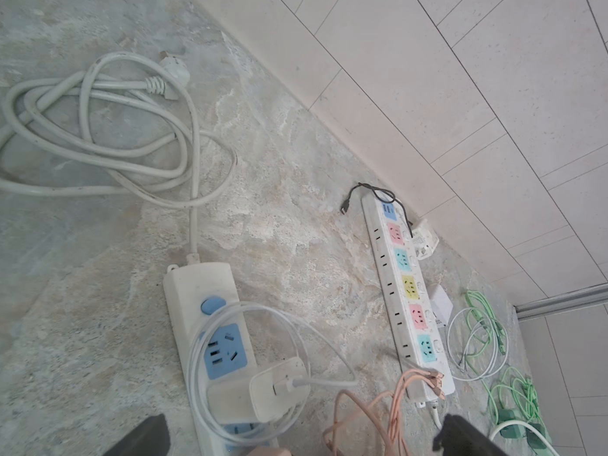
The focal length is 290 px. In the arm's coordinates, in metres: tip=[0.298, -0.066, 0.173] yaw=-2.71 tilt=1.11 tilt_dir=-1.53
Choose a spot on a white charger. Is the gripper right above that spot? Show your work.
White charger: pixel (263, 392)
Going straight down, the gripper lands at: (156, 437)
Offset right in the image ~ 0.033 m
Offset up in the image ~ 0.021 m
Image right, in the arm's axes = (cos(yaw), sin(yaw)) = (cos(-2.71), sin(-2.71)) = (-0.908, -0.418)
Image up, in the arm's axes = (-sin(yaw), cos(yaw)) = (0.418, -0.908)
Move = offset right * image right + offset up * image up = 0.033 * (-0.908, -0.418) + 0.021 * (0.418, -0.908) = (-0.021, -0.033) m
New position = tip + move = (0.298, -0.066) + (-0.021, -0.033) = (0.277, -0.099) m
Length of the move = sqrt((-0.021)**2 + (-0.033)**2) = 0.039 m
Lined up (within 0.02 m)? 0.039 >= 0.02, so no
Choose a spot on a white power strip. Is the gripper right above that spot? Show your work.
White power strip: pixel (196, 292)
Going straight down, the gripper lands at: (156, 437)
Offset right in the image ~ 0.000 m
Offset up in the image ~ 0.094 m
Image right, in the arm's axes = (cos(yaw), sin(yaw)) = (cos(-2.71), sin(-2.71)) = (-0.908, -0.418)
Image up, in the arm's axes = (-sin(yaw), cos(yaw)) = (0.418, -0.908)
Move = offset right * image right + offset up * image up = 0.000 * (-0.908, -0.418) + 0.094 * (0.418, -0.908) = (0.039, -0.085) m
New position = tip + move = (0.298, -0.066) + (0.039, -0.085) = (0.337, -0.151) m
Length of the move = sqrt(0.039**2 + (-0.085)**2) = 0.094 m
Lined up (within 0.02 m)? 0.094 >= 0.02, so no
